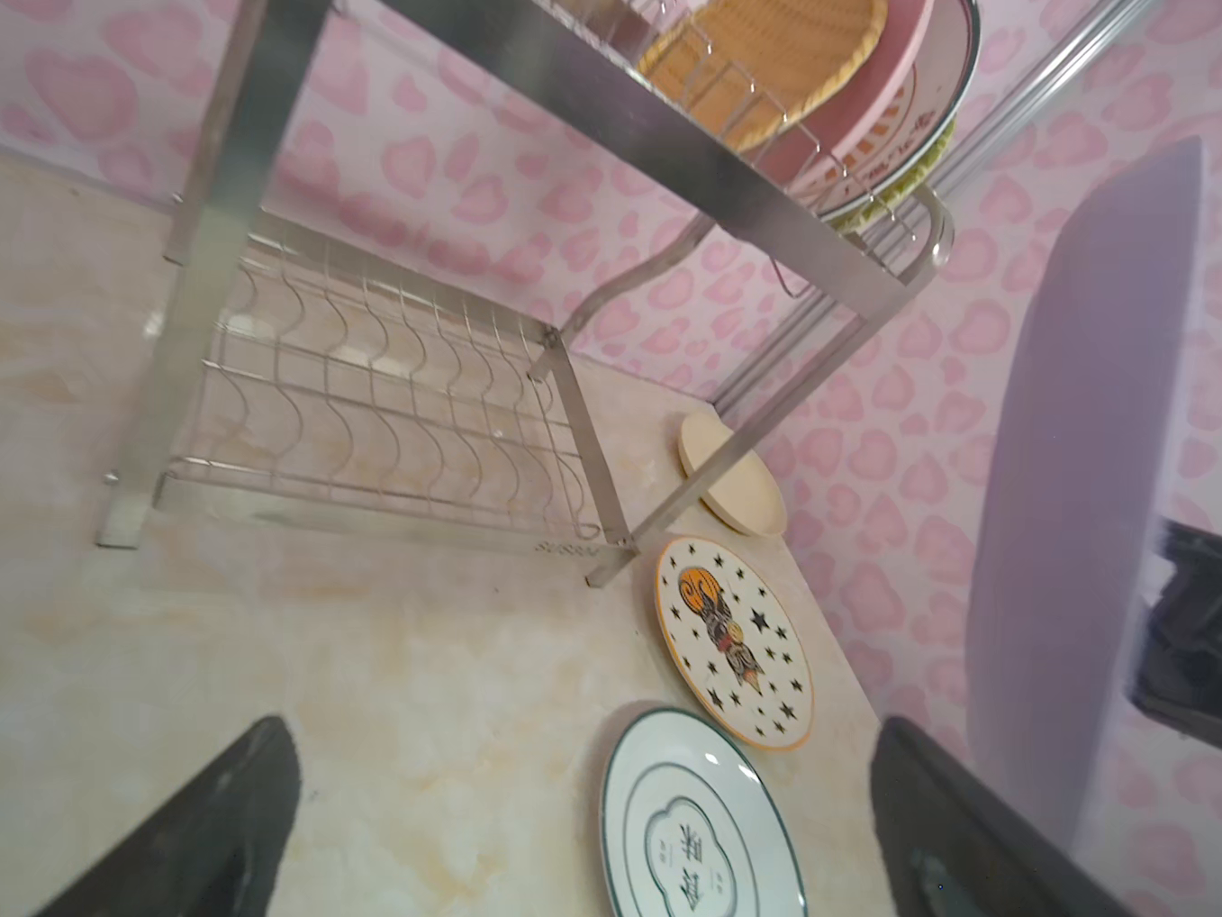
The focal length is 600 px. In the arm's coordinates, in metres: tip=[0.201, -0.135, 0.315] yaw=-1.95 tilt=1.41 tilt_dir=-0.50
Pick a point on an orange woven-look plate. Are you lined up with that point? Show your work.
Orange woven-look plate: pixel (795, 26)
Where the gripper would land if lowered straight down: below the picture
Offset right in the picture ≈ 0.094 m
Offset up in the picture ≈ 0.400 m
Picture right, in the arm's axes = (cos(yaw), sin(yaw)) = (cos(-1.95), sin(-1.95)) = (-0.370, -0.929)
Picture up, in the arm's axes = (-sin(yaw), cos(yaw)) = (0.929, -0.370)
Move = offset right · picture right + offset up · picture up = 0.094 · (-0.370, -0.929) + 0.400 · (0.929, -0.370) = (0.337, -0.235) m
Target = tip + move = (0.201, -0.135) + (0.337, -0.235) = (0.538, -0.370) m
Distance to move = √(0.337² + (-0.235)²) = 0.411 m
Lined up (within 0.02 m)? 0.411 ≥ 0.02, so no
